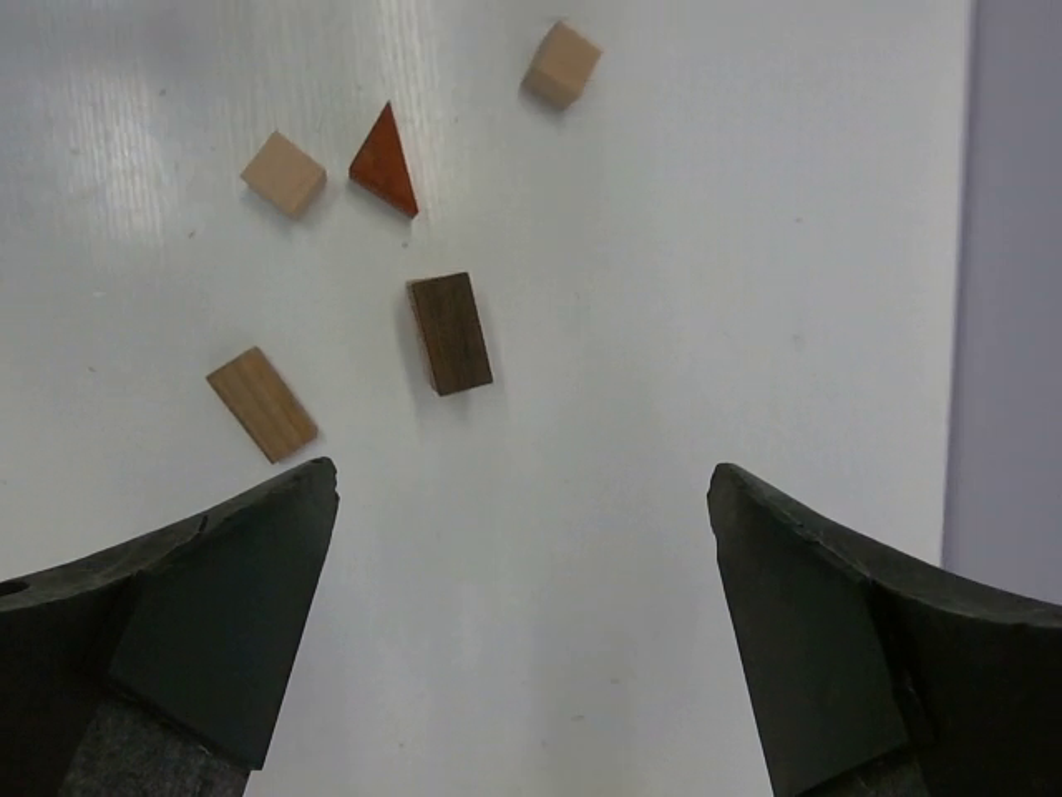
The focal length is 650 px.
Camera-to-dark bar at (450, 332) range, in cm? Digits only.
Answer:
33.5
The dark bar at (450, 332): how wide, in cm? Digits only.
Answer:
3.0
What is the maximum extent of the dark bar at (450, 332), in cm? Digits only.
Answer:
5.9
